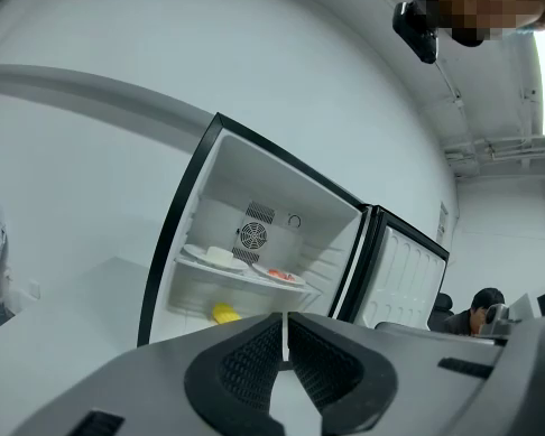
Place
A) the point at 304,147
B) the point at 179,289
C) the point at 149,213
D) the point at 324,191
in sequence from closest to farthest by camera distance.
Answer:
the point at 324,191 < the point at 179,289 < the point at 149,213 < the point at 304,147

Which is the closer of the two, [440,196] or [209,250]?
[209,250]

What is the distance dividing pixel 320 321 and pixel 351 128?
1170mm

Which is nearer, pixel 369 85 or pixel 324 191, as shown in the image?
pixel 324 191

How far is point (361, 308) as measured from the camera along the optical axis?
1.098ft

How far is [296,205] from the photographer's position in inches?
20.43

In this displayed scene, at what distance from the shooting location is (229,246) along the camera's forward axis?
482mm

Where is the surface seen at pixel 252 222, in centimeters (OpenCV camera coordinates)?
(-5.8, 1.3, 50.1)

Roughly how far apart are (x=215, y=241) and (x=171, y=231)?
0.750ft

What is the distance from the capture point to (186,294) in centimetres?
42.7

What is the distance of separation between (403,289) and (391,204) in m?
0.989

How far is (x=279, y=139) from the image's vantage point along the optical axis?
30.37 inches

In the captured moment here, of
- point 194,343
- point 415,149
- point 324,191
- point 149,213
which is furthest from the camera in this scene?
point 415,149

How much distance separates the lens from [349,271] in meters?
0.377

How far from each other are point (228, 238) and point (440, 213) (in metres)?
2.594

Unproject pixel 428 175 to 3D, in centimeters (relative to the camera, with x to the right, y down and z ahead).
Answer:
(174.7, -52.3, 146.5)

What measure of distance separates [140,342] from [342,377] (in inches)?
13.44

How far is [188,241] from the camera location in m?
0.433

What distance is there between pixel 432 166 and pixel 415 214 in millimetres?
828

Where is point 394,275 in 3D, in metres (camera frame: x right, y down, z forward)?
(0.320, 0.147, 0.369)

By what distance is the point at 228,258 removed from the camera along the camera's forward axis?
15.07 inches

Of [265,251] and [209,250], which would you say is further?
[265,251]

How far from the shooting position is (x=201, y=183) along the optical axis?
0.882ft
